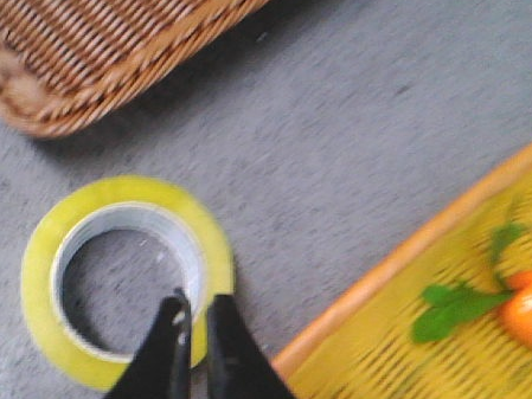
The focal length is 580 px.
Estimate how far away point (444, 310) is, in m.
0.35
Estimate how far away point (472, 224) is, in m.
0.34
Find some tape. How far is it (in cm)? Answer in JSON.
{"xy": [147, 205], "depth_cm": 31.8}
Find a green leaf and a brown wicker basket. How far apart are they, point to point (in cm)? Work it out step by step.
Green leaf: pixel (508, 233), depth ~ 35.4 cm
Brown wicker basket: pixel (63, 10), depth ~ 38.1 cm
Gap in the image plane ~ 31.1 cm
Depth gap = 38.1 - 35.4 = 2.7 cm
Total distance = sqrt(gap in the image plane**2 + depth gap**2) = sqrt(31.1**2 + 2.7**2) = 31.2 cm
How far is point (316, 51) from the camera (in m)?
0.42
